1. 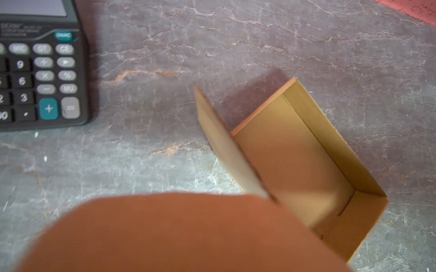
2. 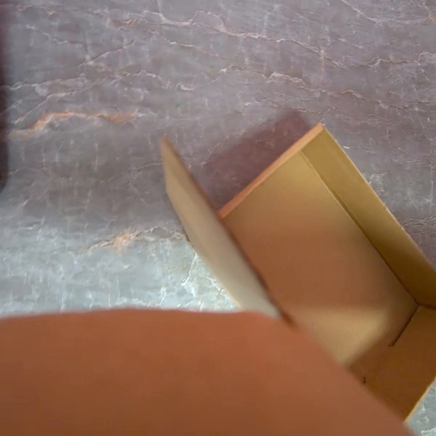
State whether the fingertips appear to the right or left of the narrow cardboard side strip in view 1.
left
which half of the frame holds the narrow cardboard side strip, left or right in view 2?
right
